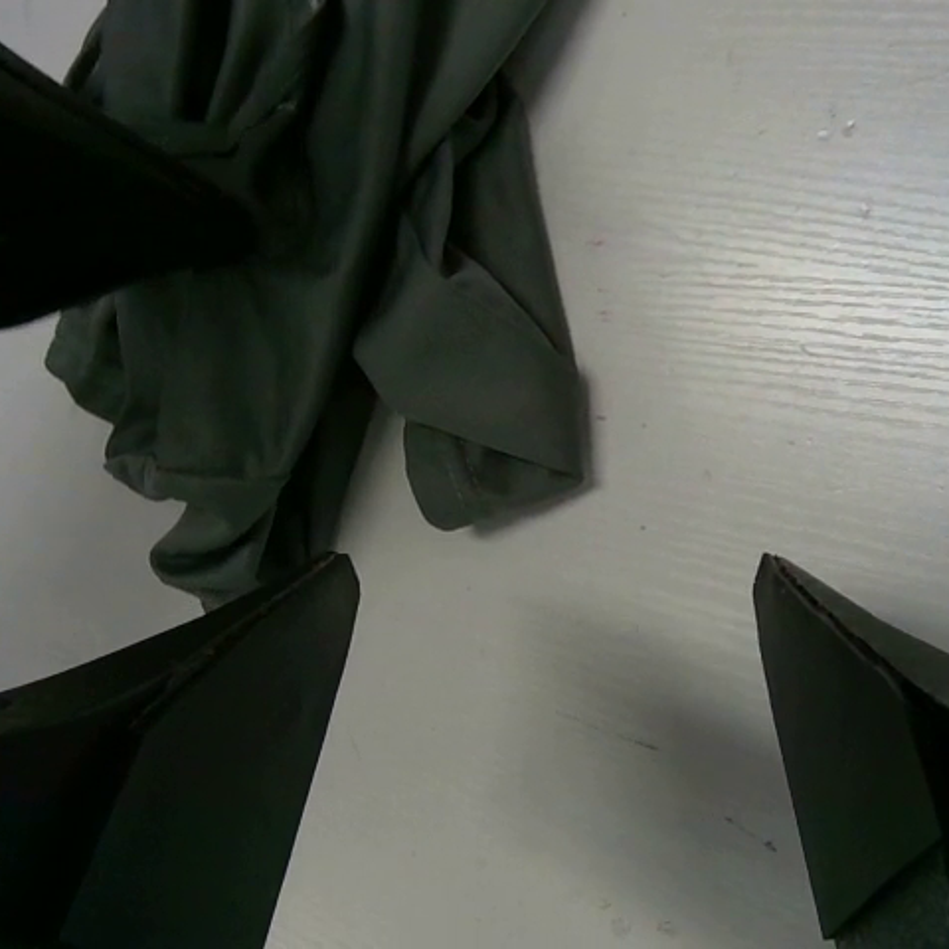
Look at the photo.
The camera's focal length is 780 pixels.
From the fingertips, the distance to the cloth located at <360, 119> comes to 15cm.
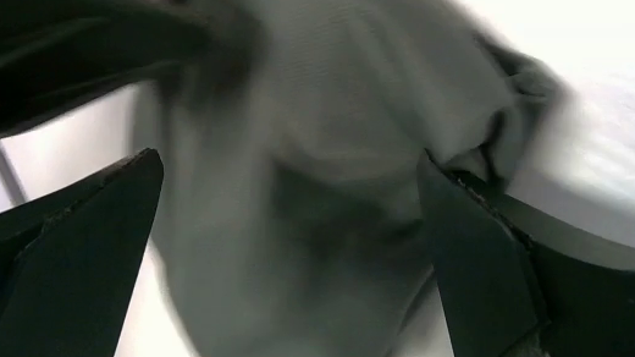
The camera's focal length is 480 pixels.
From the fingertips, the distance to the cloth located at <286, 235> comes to 6cm.
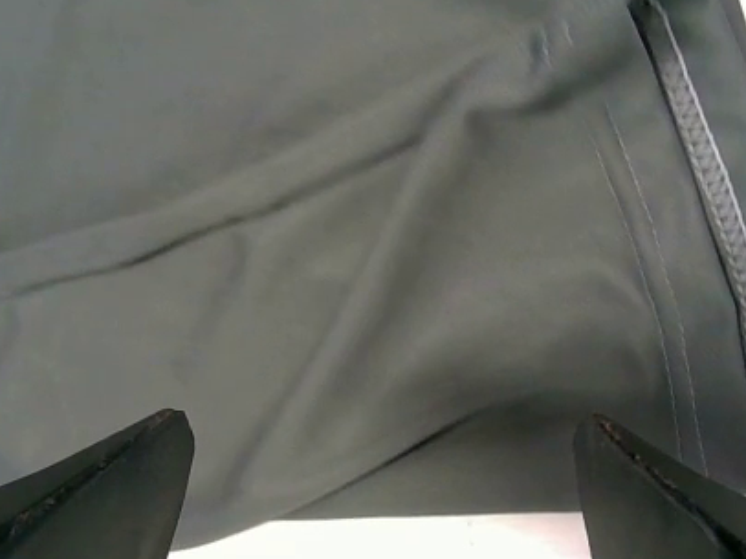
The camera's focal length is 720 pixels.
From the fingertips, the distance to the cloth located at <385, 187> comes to 9cm.
